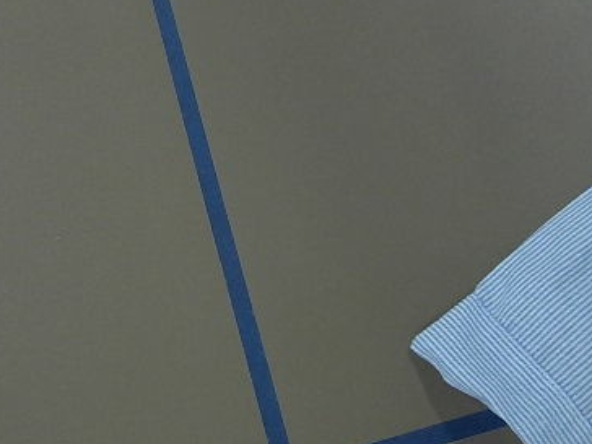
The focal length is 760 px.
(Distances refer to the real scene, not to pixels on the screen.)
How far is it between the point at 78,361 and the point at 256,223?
115 millimetres

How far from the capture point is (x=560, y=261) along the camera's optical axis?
37.9cm

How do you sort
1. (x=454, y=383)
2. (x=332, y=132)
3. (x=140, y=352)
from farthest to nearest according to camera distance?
(x=332, y=132), (x=140, y=352), (x=454, y=383)

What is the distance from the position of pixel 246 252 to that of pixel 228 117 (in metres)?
0.077

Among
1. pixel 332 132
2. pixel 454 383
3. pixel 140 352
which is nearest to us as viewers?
pixel 454 383

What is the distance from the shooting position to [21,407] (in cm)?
38.1

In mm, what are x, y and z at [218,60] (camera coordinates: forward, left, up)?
(425, 43, 91)

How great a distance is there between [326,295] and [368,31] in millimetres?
151

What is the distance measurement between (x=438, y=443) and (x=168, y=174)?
0.643 feet

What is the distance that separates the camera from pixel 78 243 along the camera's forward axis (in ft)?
1.317

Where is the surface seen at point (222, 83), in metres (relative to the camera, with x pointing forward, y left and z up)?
(0.421, 0.041, 0.077)

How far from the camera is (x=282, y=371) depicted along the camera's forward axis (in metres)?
0.379

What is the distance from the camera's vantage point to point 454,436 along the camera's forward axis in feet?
1.208

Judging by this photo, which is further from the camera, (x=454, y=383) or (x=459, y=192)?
(x=459, y=192)

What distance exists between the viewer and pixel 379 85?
41.6cm

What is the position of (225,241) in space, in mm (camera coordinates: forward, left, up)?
(398, 37, -10)

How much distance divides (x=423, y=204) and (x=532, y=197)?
0.057 meters

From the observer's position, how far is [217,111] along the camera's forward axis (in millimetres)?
417

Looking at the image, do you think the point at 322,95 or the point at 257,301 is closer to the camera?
the point at 257,301

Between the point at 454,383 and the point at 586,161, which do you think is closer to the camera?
the point at 454,383

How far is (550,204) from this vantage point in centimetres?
39.6

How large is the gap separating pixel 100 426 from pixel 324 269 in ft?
0.450

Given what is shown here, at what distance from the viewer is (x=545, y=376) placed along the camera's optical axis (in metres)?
0.359
